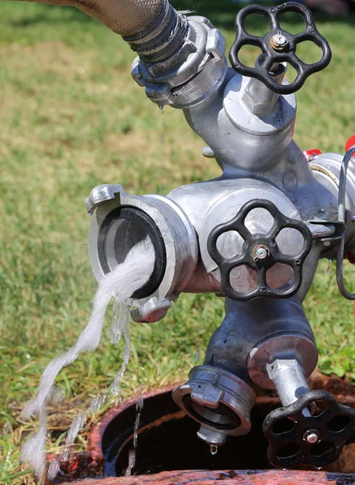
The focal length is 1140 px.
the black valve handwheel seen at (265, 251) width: 93 mm
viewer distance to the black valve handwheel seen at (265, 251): 1072 mm
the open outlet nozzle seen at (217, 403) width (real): 84 mm
